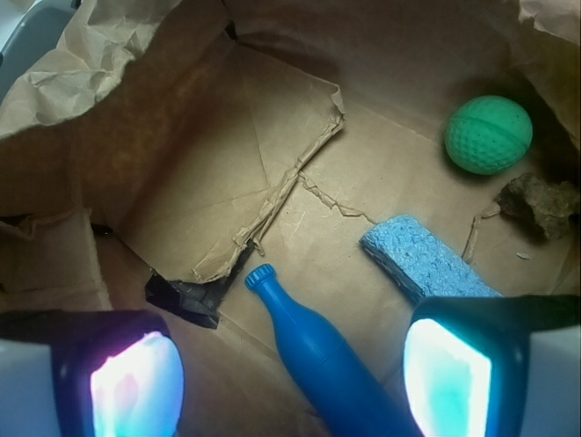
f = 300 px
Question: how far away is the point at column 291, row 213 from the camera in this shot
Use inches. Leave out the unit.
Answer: 7.2

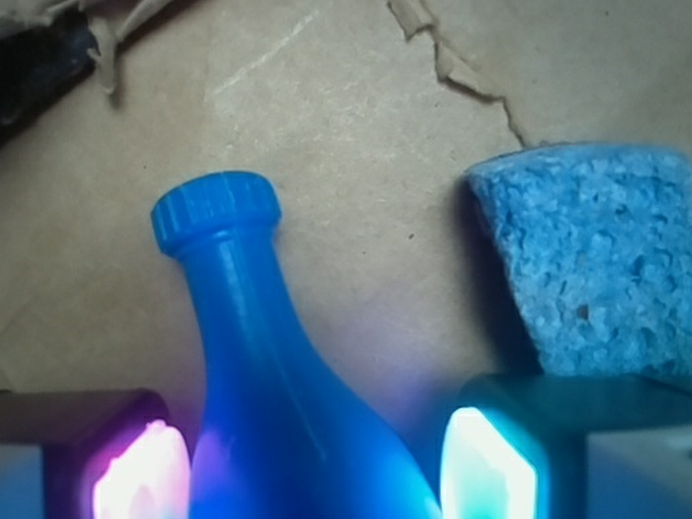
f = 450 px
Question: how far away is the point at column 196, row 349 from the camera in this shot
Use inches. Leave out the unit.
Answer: 2.8

